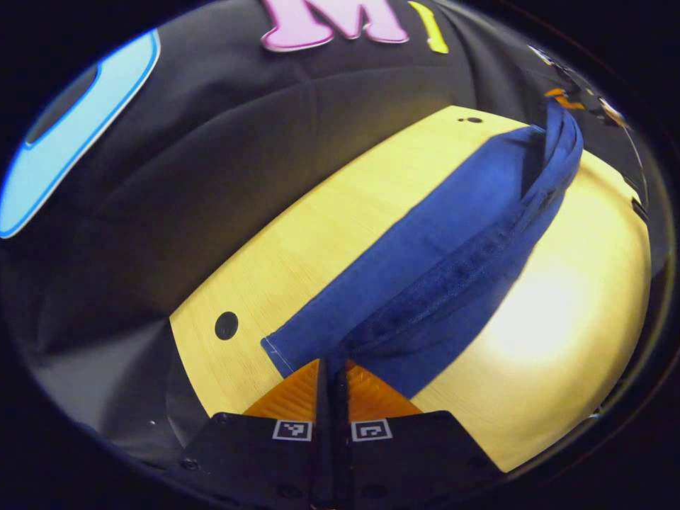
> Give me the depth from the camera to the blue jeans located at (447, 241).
29.6 centimetres
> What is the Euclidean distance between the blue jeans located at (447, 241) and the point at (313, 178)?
28.5 centimetres
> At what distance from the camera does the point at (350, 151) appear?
44.0 centimetres
